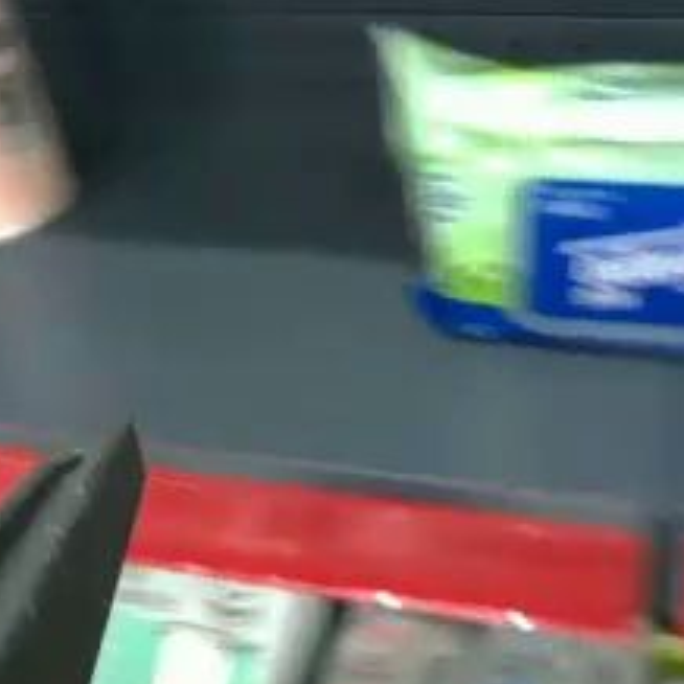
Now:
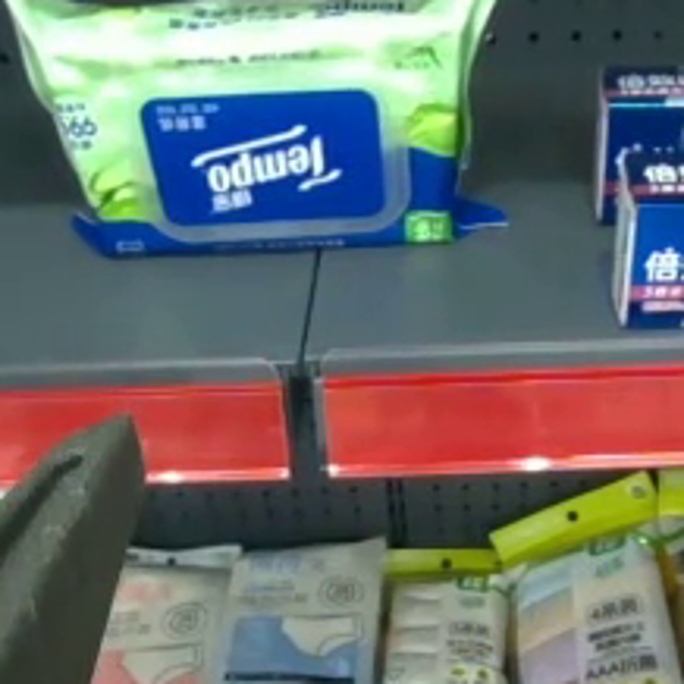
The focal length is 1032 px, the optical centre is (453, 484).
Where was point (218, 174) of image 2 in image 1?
[594, 265]
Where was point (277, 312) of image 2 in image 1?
[637, 432]
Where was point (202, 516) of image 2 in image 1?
hidden
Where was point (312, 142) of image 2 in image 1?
out of view
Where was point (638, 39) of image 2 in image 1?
out of view
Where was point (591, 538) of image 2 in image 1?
out of view
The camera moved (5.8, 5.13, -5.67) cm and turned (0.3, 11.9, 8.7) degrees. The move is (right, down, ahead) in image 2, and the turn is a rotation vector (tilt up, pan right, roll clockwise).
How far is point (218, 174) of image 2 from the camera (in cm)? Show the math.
Same point in image 1: (594, 265)
Lens distortion: small
With the camera's turn undone = (594, 265) rotated by (-0.3, -11.9, -8.7) degrees = (345, 269)
Disparity in x = 345 - 218 = 127 px
Pixels from centre = 345 - 453 = -108 px
Depth = (focal length * move right - pixels from centre * move ahead) / disparity = (1032 * 5.8 - (-108) * (-5.67)) / 127 = (5985.6 - 612.36) / 127 = 5373.24 / 127 = 42.3 cm
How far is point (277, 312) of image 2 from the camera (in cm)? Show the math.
Same point in image 1: (637, 432)
Lens distortion: small
With the camera's turn undone = (637, 432) rotated by (-0.3, -11.9, -8.7) degrees = (412, 427)
Disparity in x = 412 - 277 = 135 px
Pixels from centre = 412 - 453 = -41 px
Depth = (focal length * move right - pixels from centre * move ahead) / disparity = (1032 * 5.8 - (-41) * (-5.67)) / 135 = (5985.6 - 232.47) / 135 = 5753.13 / 135 = 42.6 cm
